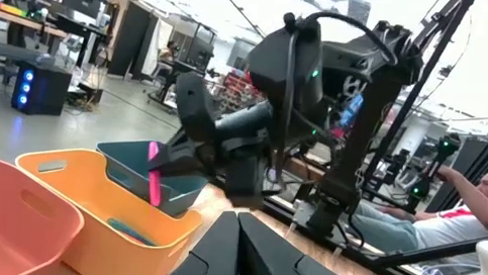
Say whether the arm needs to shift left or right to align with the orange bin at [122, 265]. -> left
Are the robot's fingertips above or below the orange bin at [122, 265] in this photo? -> above
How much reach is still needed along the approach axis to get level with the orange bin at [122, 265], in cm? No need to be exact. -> 17 centimetres
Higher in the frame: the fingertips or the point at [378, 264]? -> the fingertips
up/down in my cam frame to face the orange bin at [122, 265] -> down
